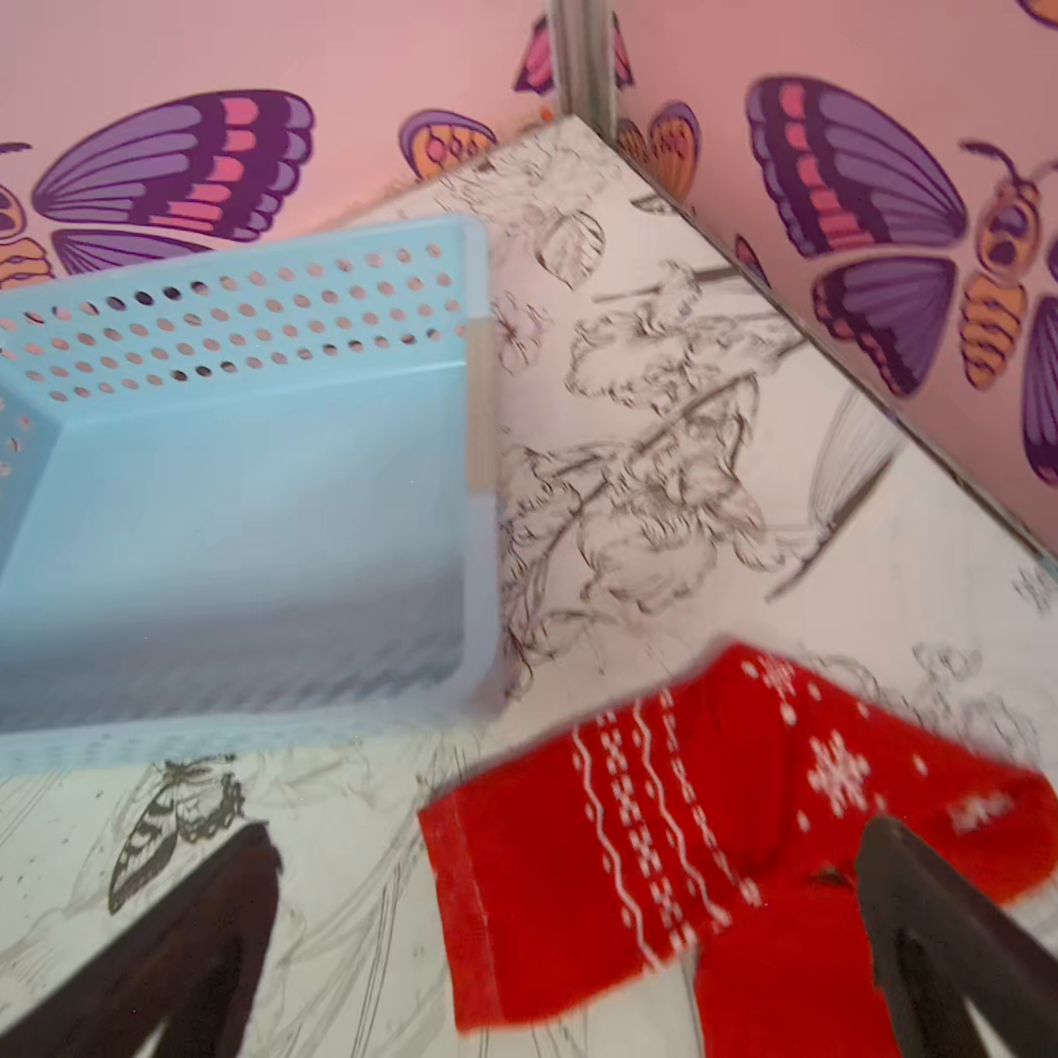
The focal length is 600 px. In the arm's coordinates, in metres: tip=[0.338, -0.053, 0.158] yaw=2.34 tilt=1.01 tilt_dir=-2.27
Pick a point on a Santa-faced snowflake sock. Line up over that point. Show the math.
Santa-faced snowflake sock: at (665, 824)
Going straight down, the gripper lands at: (627, 885)
Error right in the picture: about 0.015 m
Error up in the picture: about 0.018 m
Picture right, in the arm's axes = (cos(yaw), sin(yaw)) = (cos(2.34), sin(2.34)) = (-0.696, 0.718)
Picture up, in the arm's axes = (-sin(yaw), cos(yaw)) = (-0.718, -0.696)
Move = error right * picture right + error up * picture up = 0.015 * (-0.696, 0.718) + 0.018 * (-0.718, -0.696) = (-0.023, -0.002) m
New position = tip + move = (0.338, -0.053) + (-0.023, -0.002) = (0.315, -0.055) m
Distance to move = sqrt((-0.023)^2 + (-0.002)^2) = 0.023 m
Lined up before moving (within 0.02 m)? 0.023 >= 0.02, so no
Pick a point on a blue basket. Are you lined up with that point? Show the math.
Blue basket: at (177, 553)
Going straight down, the gripper lands at: (627, 885)
Error right in the picture: about -0.228 m
Error up in the picture: about 0.138 m
Picture right, in the arm's axes = (cos(yaw), sin(yaw)) = (cos(2.34), sin(2.34)) = (-0.696, 0.718)
Picture up, in the arm's axes = (-sin(yaw), cos(yaw)) = (-0.718, -0.696)
Move = error right * picture right + error up * picture up = -0.228 * (-0.696, 0.718) + 0.138 * (-0.718, -0.696) = (0.060, -0.260) m
New position = tip + move = (0.338, -0.053) + (0.060, -0.260) = (0.398, -0.313) m
Distance to move = sqrt(0.060^2 + (-0.260)^2) = 0.267 m
Lined up (within 0.02 m)? 0.267 >= 0.02, so no
